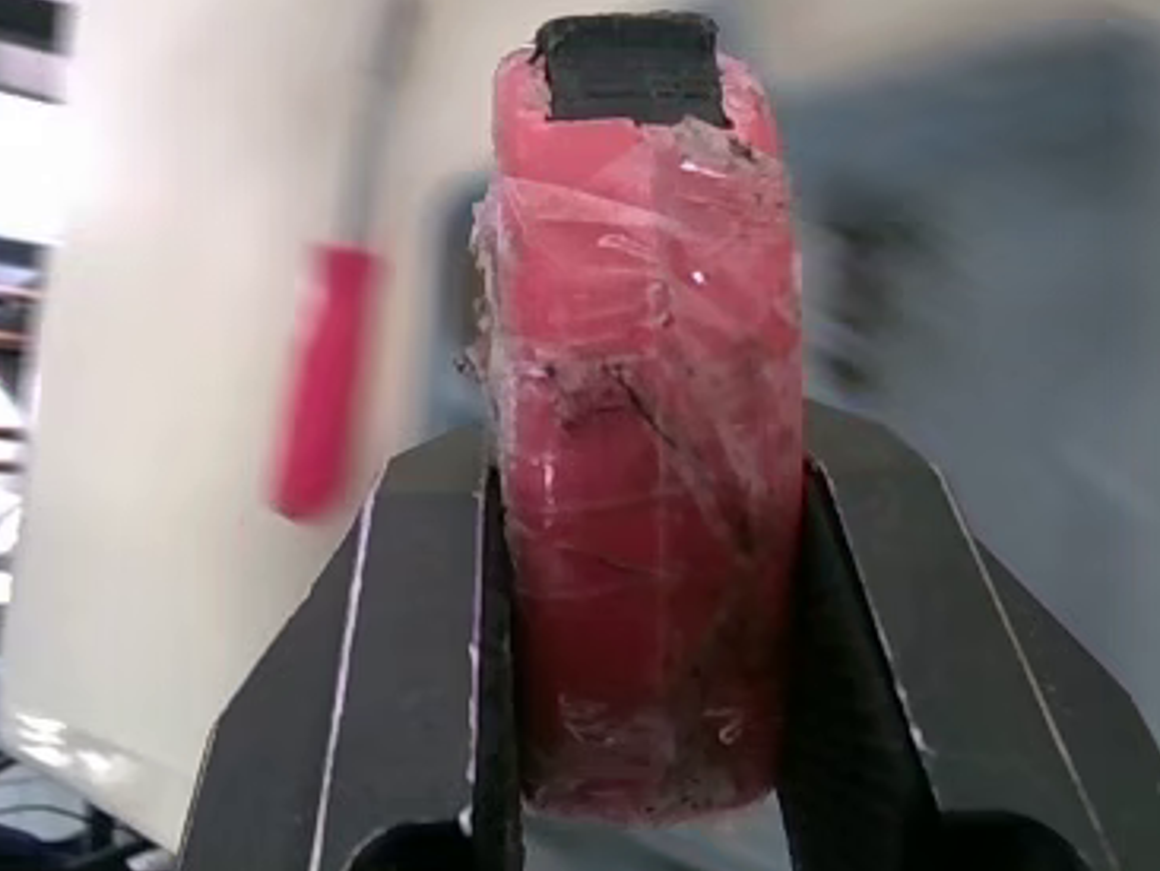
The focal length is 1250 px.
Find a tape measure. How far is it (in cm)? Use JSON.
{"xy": [641, 248], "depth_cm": 7.2}
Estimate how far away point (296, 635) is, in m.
0.07
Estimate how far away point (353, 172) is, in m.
0.36
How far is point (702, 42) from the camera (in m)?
0.09
